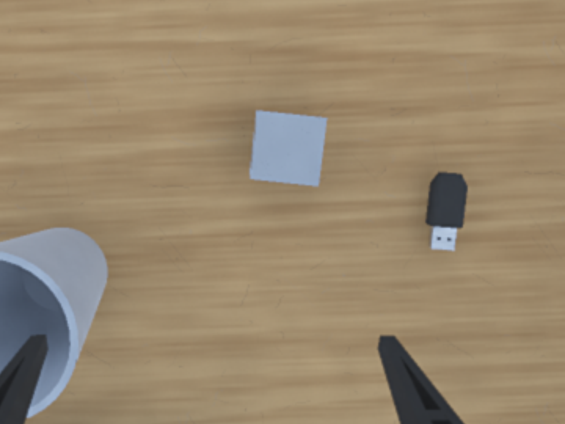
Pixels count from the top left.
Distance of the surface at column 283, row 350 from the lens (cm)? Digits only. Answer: 31.1
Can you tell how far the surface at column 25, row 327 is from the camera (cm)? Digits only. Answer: 27.2
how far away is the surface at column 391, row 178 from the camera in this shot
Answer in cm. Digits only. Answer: 29.8
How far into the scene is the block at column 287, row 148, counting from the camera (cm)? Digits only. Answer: 26.0
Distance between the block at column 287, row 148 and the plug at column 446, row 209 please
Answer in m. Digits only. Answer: 0.091
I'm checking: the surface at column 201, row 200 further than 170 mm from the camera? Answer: Yes
